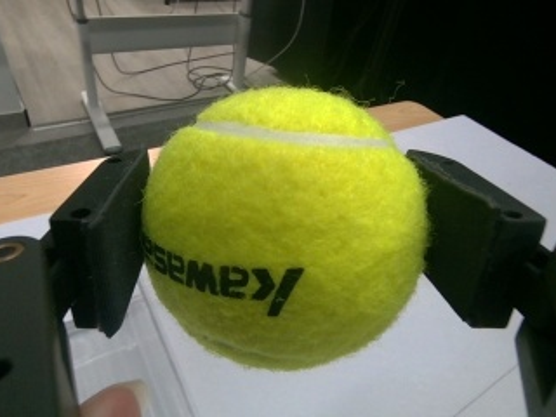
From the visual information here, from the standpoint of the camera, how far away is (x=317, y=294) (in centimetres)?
7.7

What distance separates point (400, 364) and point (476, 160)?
1.209 feet

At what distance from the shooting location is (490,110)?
4.313 feet

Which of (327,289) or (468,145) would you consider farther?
(468,145)

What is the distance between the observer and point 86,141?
5.001 feet

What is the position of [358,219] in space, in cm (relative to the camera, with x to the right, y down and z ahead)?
(1.6, 0.2, 7.5)

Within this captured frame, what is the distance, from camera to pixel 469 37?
1336 mm

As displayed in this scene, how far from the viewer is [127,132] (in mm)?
1602

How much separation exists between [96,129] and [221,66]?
1036 millimetres

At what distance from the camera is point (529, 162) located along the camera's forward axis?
563 mm

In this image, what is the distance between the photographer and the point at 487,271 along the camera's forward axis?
8.2 cm

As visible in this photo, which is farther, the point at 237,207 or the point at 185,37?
the point at 185,37

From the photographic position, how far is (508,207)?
8.1 cm

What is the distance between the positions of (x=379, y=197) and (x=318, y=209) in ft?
0.047

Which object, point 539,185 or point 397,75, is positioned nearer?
point 539,185

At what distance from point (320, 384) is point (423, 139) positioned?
41.8 cm

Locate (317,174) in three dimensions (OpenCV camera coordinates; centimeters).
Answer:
(0.7, -0.6, 7.3)

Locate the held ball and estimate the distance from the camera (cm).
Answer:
(287,230), 7.3 cm
